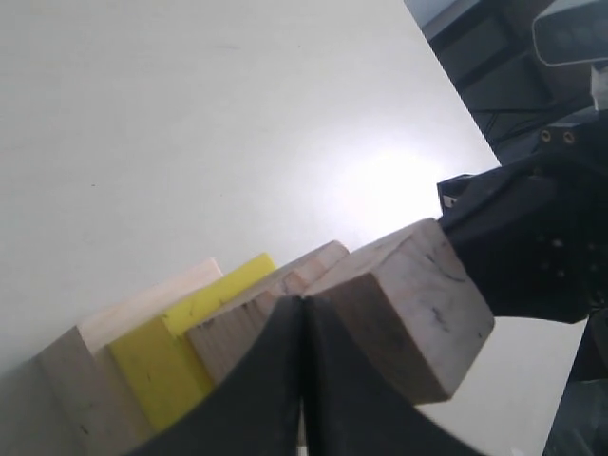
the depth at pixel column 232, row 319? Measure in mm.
151mm
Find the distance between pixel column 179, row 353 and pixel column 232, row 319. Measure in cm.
3.3cm
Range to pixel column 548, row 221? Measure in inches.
6.3in
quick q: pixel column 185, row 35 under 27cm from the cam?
no
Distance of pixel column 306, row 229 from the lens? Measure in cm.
44.2cm
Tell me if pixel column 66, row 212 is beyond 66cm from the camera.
no
